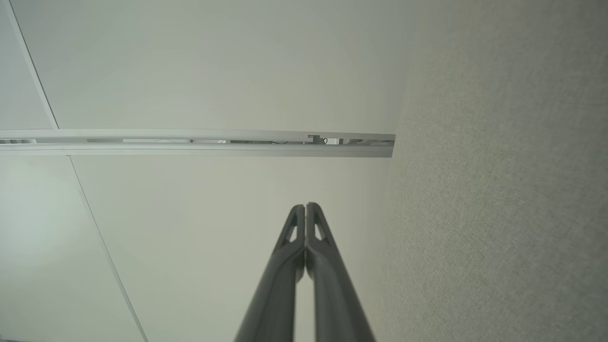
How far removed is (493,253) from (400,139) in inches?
9.74

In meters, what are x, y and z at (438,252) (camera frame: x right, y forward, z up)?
(0.135, 0.235, -0.064)

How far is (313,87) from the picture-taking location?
620 mm

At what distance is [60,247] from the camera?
79.3 centimetres

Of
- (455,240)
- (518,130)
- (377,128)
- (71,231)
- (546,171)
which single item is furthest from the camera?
(71,231)

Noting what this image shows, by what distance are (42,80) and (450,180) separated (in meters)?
0.969

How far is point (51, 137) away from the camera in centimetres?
64.9

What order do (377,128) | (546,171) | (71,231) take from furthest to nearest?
(71,231)
(377,128)
(546,171)

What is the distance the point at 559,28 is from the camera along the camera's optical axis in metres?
0.129

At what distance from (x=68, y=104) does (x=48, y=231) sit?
1.506 ft

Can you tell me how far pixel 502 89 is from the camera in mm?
171

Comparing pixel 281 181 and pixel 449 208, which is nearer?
pixel 449 208

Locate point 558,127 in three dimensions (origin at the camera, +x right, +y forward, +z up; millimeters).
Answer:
(147, 129, 36)

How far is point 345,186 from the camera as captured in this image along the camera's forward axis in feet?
2.373

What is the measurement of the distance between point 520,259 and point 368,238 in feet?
2.133

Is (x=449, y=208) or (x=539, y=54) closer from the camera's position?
(x=539, y=54)

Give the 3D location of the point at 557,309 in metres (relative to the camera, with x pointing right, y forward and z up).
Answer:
(0.141, 0.122, -0.067)

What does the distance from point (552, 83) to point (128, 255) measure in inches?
42.92

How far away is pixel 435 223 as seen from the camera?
244mm

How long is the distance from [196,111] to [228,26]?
0.752 feet

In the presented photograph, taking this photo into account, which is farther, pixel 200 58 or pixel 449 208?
pixel 200 58

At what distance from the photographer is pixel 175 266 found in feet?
2.785

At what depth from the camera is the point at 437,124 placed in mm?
259
